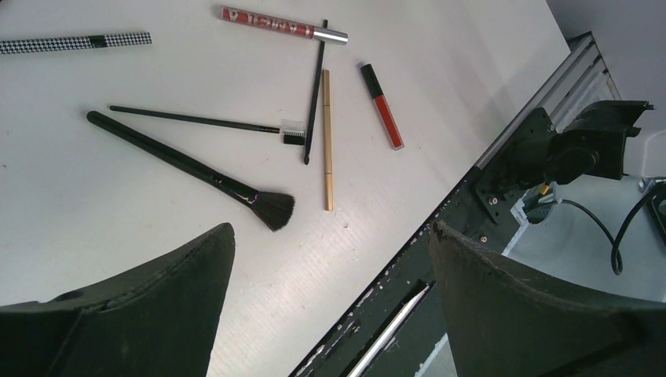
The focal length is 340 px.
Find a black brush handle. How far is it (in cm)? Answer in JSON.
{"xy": [177, 159], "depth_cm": 29.8}
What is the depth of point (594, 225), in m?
0.572
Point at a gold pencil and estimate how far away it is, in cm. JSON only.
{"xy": [324, 74], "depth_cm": 36.7}
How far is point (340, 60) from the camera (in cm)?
38.2
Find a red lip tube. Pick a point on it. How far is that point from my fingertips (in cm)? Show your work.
Where the fingertips would meet: at (331, 230), depth ≈ 14.9 cm
Red lip tube: at (366, 70), depth ≈ 38.6 cm
Forward = object depth - fingertip depth = 38.6 - 14.9 = 23.7 cm
Right of the fingertips ≈ 3.8 cm
Down from the fingertips ≈ -15.5 cm
Total distance = √(forward² + right² + down²) = √(23.7² + 3.8² + (-15.5)²) = 28.6 cm
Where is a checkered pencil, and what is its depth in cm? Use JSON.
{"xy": [23, 46], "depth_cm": 26.1}
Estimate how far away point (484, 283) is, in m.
0.094
